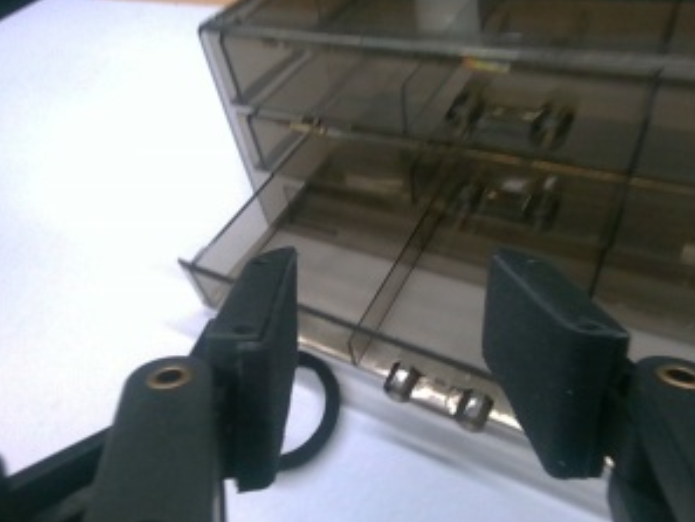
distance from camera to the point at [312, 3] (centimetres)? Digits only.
22
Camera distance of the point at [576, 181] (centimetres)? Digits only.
16
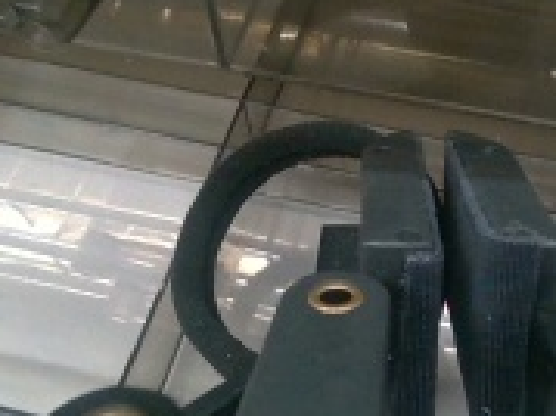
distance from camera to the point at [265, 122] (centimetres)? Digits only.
15
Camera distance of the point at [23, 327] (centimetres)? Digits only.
13
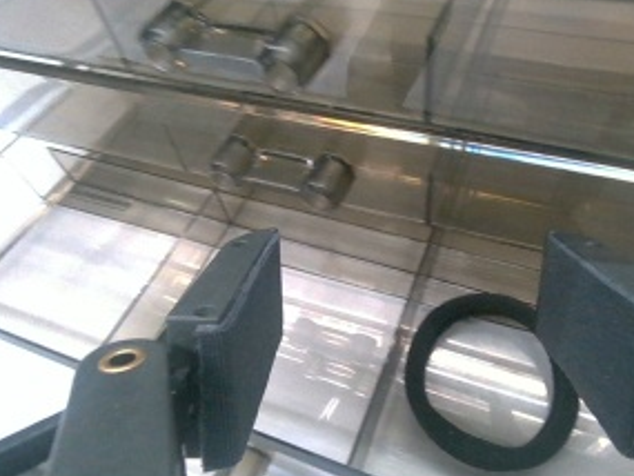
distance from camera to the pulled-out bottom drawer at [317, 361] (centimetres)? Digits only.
14
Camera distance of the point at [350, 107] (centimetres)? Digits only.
10
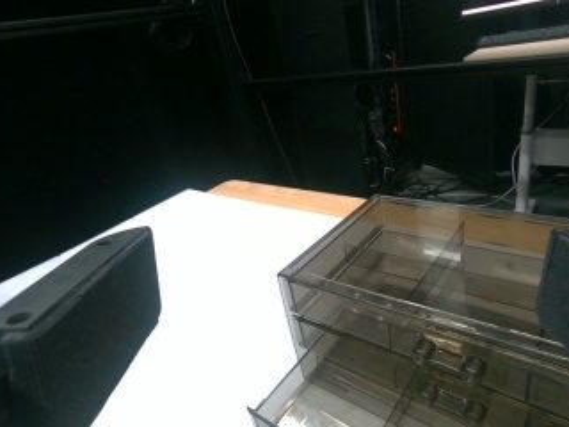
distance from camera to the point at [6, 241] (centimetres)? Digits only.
101
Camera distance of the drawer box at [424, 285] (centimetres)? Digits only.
25
